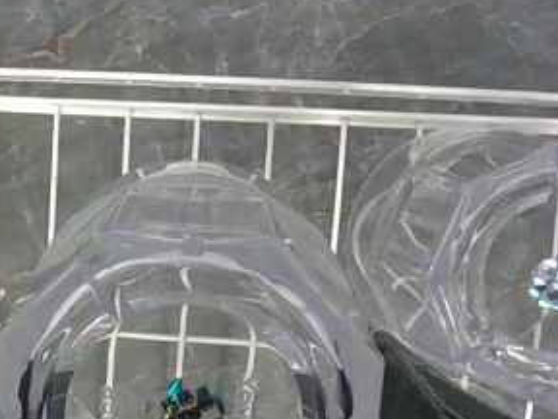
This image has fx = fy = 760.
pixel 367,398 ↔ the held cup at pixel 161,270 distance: 0.04 metres
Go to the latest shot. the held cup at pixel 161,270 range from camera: 0.12 metres
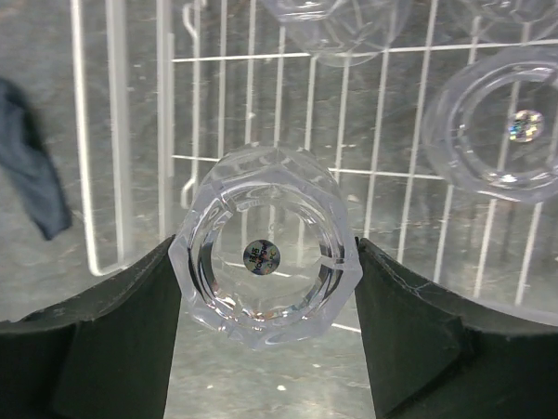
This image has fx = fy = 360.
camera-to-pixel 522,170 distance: 0.27 metres
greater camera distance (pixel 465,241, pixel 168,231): pixel 168,231
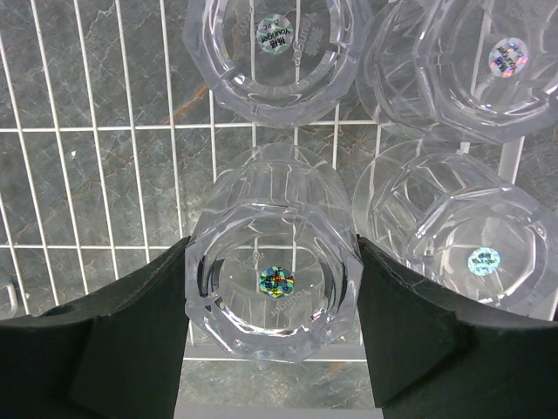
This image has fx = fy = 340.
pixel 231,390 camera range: 0.34 metres
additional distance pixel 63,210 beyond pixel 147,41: 0.04 metres
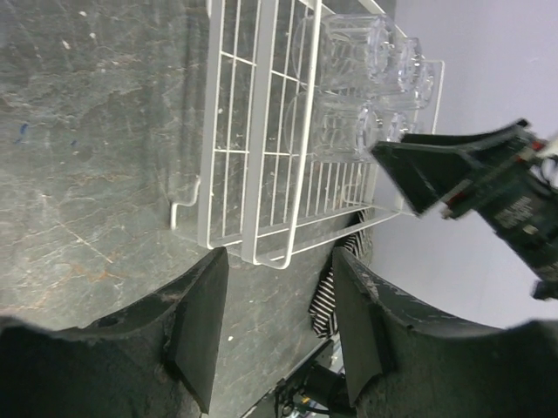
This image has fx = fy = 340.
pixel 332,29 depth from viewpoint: 0.36 metres
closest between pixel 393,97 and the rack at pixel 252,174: the rack at pixel 252,174
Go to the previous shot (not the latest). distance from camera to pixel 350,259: 0.12 metres
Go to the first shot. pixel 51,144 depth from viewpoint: 0.32 metres
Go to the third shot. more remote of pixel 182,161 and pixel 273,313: pixel 182,161
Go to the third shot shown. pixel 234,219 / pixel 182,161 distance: 0.17 metres
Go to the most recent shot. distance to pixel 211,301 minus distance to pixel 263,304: -0.38 metres
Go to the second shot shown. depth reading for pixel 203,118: 0.37 metres
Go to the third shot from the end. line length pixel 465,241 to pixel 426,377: 0.24 metres
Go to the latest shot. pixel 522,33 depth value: 0.62 metres
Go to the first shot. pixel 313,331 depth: 0.12 metres
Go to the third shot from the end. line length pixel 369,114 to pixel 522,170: 0.12 metres
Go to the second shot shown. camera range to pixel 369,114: 0.30 metres
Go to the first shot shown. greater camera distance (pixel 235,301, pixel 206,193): pixel 206,193
